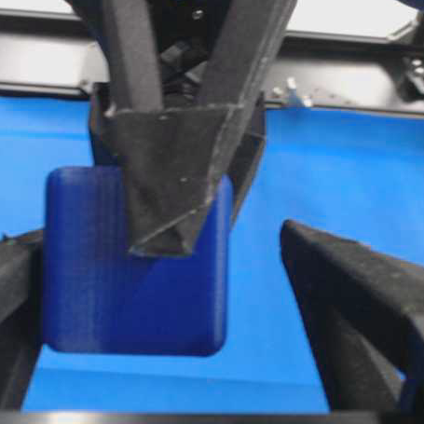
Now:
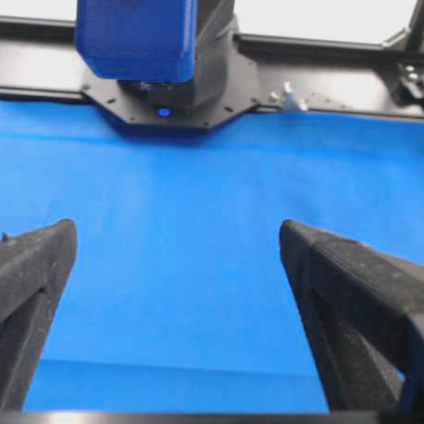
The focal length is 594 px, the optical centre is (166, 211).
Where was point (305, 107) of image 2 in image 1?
[309, 103]
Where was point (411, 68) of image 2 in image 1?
[418, 62]
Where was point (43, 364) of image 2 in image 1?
[41, 372]
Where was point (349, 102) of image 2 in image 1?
[354, 98]
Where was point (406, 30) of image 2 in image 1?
[413, 23]
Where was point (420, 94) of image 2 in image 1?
out of view
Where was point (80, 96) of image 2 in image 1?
[78, 92]
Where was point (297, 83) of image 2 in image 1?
[301, 78]
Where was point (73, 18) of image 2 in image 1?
[71, 10]
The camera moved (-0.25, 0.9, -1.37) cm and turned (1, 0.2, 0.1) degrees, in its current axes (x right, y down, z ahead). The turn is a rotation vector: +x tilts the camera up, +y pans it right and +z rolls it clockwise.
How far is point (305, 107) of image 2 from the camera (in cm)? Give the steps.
In image 1: (309, 103)
Lens distortion: small
With the camera's turn undone = (309, 103) rotated by (-1, -0.2, -0.1) degrees = (306, 114)
Shift in y = 114 - 107 = 7 px, too small to triangulate
Depth by eye: about 62.8 cm
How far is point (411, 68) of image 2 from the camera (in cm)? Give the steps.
In image 1: (418, 62)
Lens distortion: small
With the camera's turn undone = (418, 62) rotated by (-1, -0.2, -0.1) degrees = (414, 73)
Shift in y = 73 - 68 = 5 px, too small to triangulate
Depth by eye: about 74.1 cm
